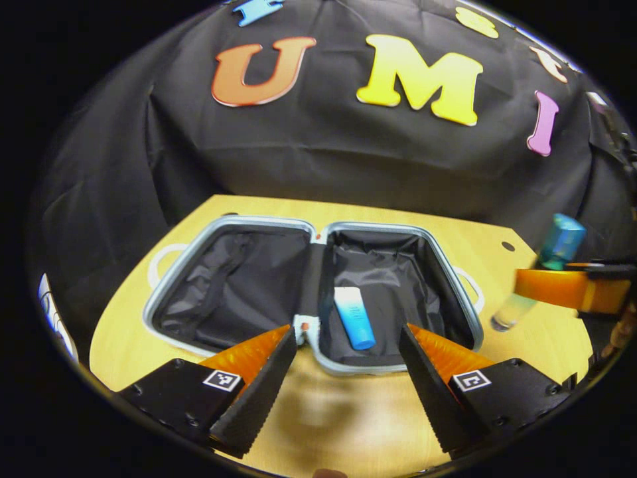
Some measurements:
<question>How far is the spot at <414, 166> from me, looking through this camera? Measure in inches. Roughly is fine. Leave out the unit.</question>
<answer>20</answer>
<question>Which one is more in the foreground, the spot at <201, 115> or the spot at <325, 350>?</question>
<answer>spot at <325, 350></answer>
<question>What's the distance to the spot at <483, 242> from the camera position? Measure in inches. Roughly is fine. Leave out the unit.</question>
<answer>19</answer>
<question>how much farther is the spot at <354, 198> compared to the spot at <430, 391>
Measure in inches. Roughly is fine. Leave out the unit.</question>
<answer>21</answer>
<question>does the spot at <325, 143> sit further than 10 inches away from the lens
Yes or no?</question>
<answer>yes</answer>
